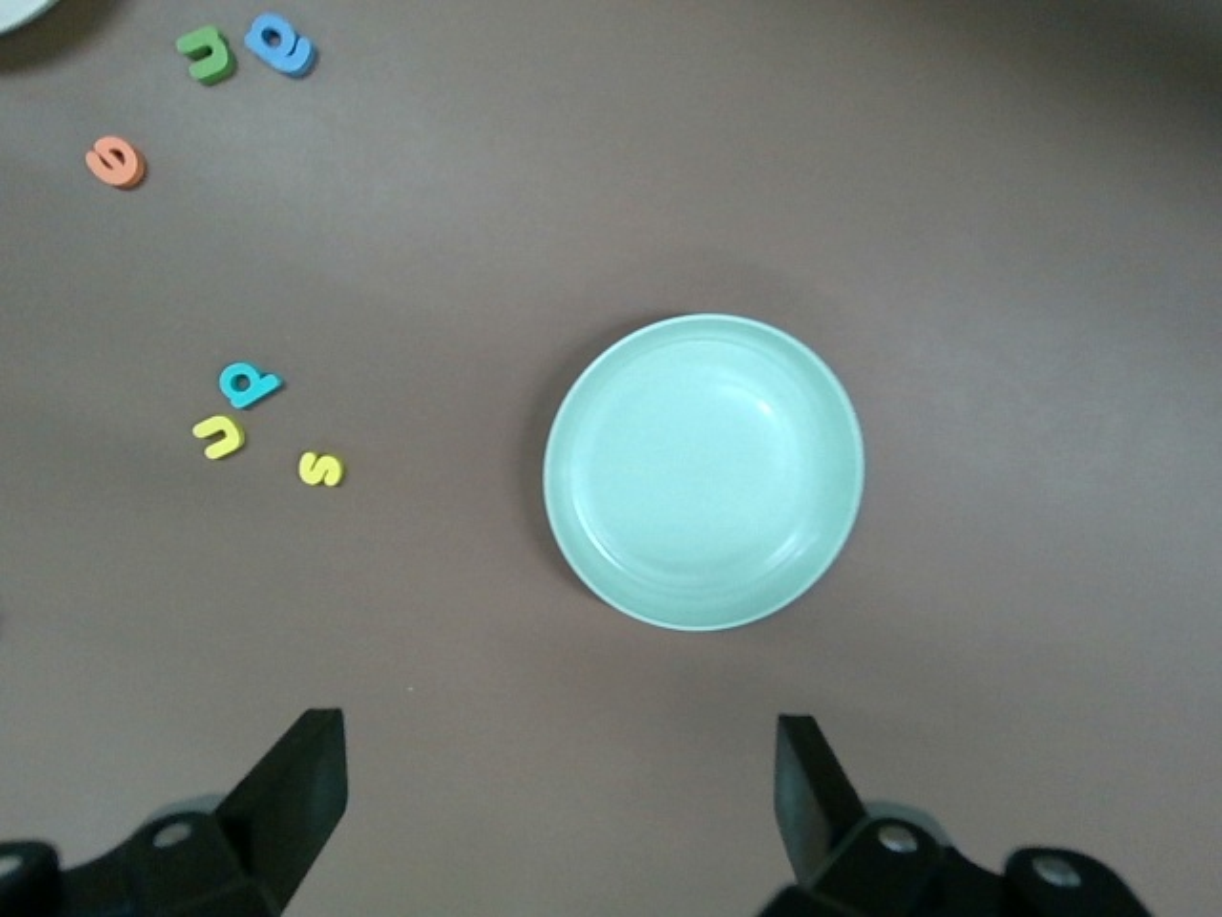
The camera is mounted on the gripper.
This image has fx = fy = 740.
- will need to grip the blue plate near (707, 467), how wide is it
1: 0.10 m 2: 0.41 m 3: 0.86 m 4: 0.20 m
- 4
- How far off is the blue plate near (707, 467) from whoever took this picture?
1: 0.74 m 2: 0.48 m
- 2
